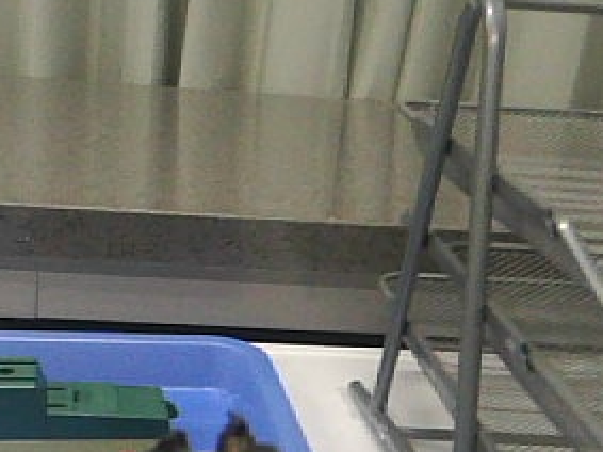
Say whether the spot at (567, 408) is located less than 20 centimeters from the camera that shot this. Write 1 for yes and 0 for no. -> 0
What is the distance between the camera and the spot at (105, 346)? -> I'd say 66.2 centimeters.
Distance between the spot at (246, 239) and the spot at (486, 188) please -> Straight line: 29.5 centimeters.
